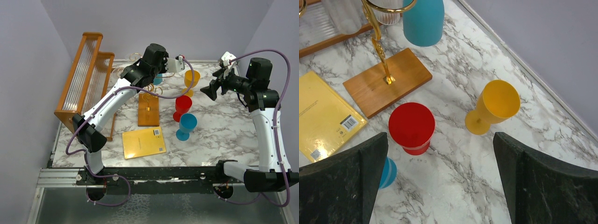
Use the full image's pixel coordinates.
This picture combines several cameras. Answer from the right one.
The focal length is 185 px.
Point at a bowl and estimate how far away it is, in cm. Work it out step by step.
Location: (423, 21)
Opposite edges: (403, 23), (443, 23)
Span in pixels = 443 − 403 = 40 px
Real span ≈ 7.5 cm
Distance = focal length × real span ÷ span in pixels = 185 × 7.5 ÷ 40 = 34.7 cm
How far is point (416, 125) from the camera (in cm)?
34.0
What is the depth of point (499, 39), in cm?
65.0
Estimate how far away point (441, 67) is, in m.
0.57
